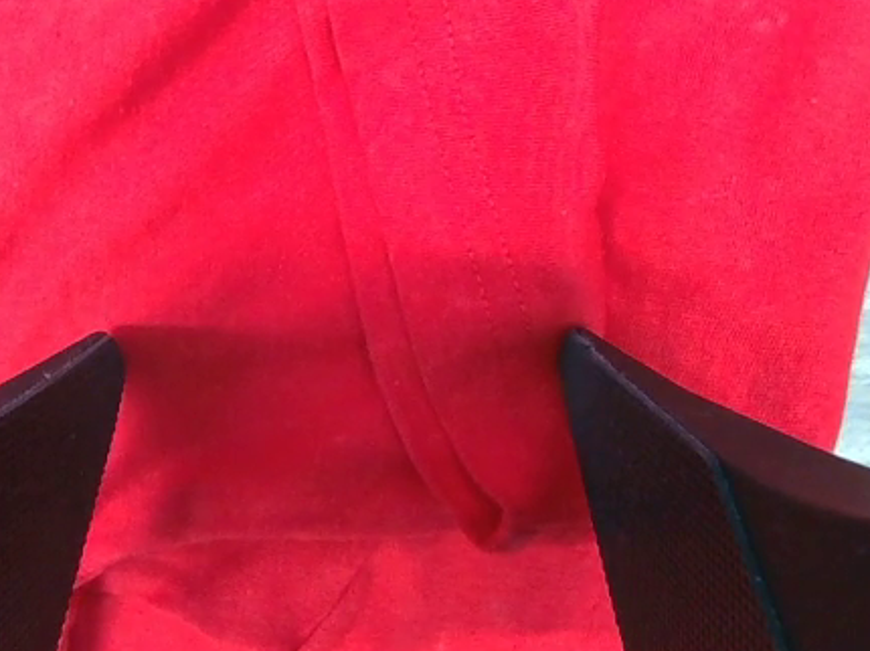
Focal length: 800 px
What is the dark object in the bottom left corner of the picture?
It is one of the gripper's dark fingers.
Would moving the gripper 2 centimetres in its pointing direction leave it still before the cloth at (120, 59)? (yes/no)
Yes
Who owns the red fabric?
I can't tell who owns the red fabric from the photo.
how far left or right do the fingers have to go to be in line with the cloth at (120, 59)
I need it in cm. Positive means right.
-3.8
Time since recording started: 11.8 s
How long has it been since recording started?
11.8 seconds
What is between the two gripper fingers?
Red fabric with a folded, stitched edge is between the two gripper fingers.
